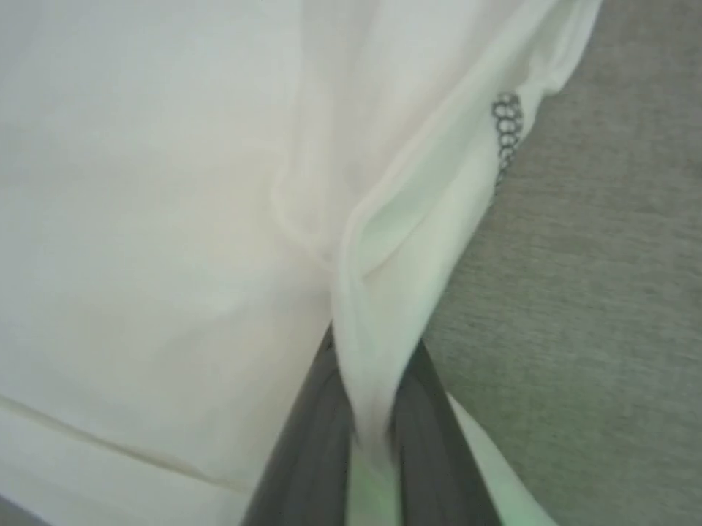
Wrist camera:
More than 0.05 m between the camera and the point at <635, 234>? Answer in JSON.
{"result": true}
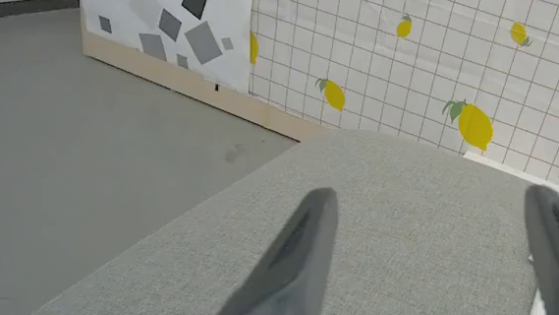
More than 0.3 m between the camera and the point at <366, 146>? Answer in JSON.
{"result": true}
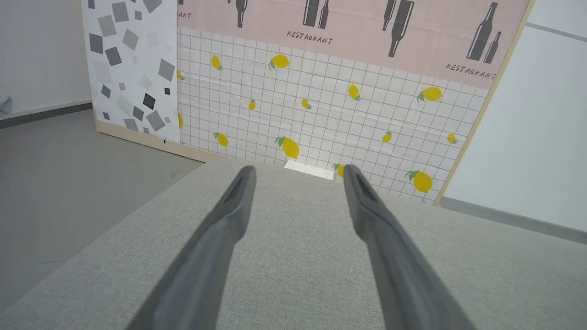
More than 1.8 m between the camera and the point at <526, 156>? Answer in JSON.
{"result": false}
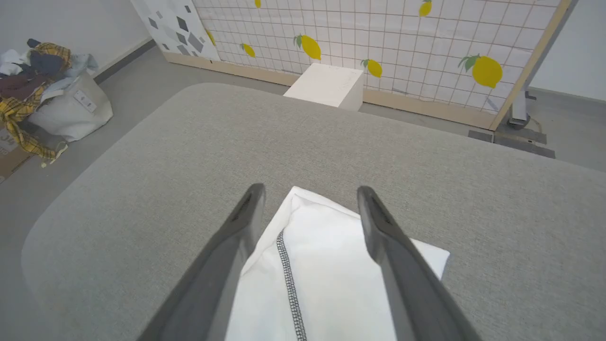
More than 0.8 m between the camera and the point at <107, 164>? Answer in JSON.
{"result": false}
